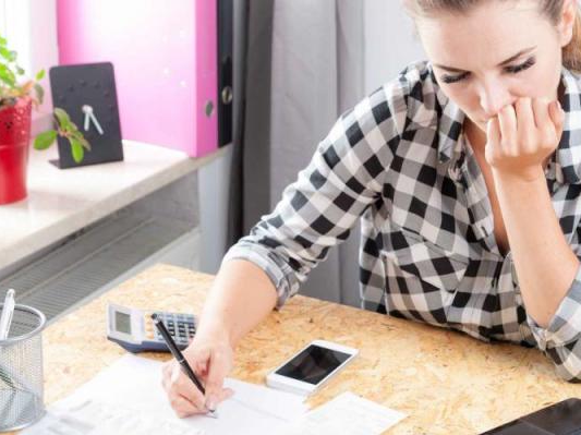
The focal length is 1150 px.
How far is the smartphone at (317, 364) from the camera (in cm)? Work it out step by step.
Edge pixels: (265, 382), (358, 351)
True size across the line of sight ≈ 11.5 cm
Size in pixels = √((358 − 265)² + (382 − 351)²) = 98 px
Distance from the camera = focal length × true size / size in pixels = 1150 × 11.5 / 98 = 134.9 cm
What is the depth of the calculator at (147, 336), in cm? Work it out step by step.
Edge pixels: (107, 326), (193, 337)
True size across the line of sight ≈ 10.8 cm
Size in pixels = √((193 − 107)² + (337 − 326)²) = 87 px
Distance from the camera = focal length × true size / size in pixels = 1150 × 10.8 / 87 = 142.8 cm
